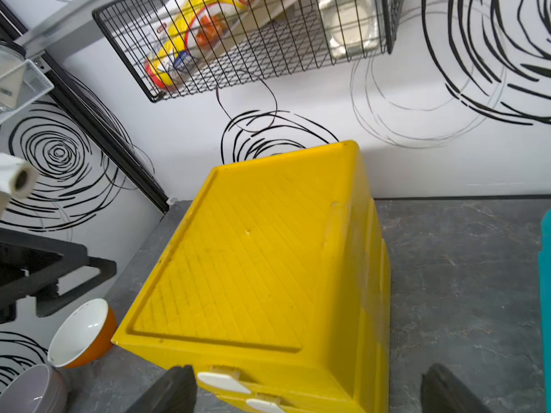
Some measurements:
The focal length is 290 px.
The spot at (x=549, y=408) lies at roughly 18.1 cm from the camera.
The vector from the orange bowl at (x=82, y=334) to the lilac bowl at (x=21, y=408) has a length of 12.1 cm.
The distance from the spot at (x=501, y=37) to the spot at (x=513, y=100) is 7.9 cm.
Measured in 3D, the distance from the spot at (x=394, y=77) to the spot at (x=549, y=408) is 37.7 cm.
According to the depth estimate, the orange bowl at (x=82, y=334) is 59.4 cm from the camera.
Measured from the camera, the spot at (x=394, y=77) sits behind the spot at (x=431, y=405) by 31.9 cm.
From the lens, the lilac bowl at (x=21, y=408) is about 52.5 cm away.
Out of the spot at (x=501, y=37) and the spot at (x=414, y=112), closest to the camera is the spot at (x=501, y=37).
